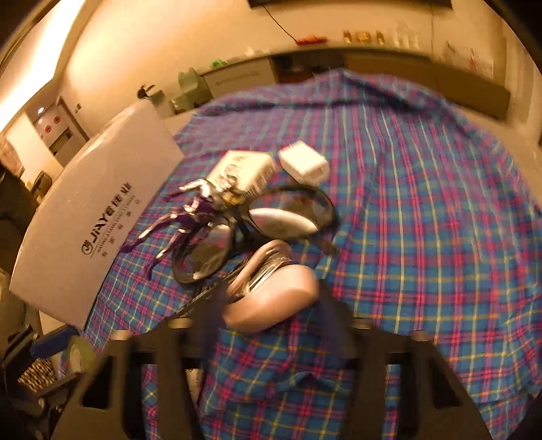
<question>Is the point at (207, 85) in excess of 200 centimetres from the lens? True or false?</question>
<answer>False</answer>
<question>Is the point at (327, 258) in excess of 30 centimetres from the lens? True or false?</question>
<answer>False</answer>
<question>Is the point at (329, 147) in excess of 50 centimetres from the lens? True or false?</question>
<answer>False</answer>
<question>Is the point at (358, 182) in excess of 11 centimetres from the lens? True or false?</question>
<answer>True</answer>
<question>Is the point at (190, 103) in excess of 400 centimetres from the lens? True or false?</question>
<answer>False</answer>
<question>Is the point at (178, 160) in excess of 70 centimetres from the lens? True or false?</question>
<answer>False</answer>
